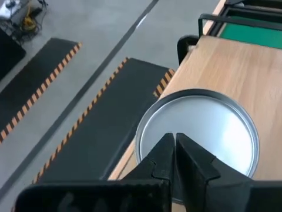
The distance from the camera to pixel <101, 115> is 1465 millimeters.
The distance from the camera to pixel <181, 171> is 86 millimeters.
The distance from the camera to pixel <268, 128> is 180 millimeters.
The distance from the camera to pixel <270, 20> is 417 millimeters.
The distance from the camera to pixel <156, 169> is 64 millimeters.
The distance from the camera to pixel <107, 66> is 1747 millimeters.
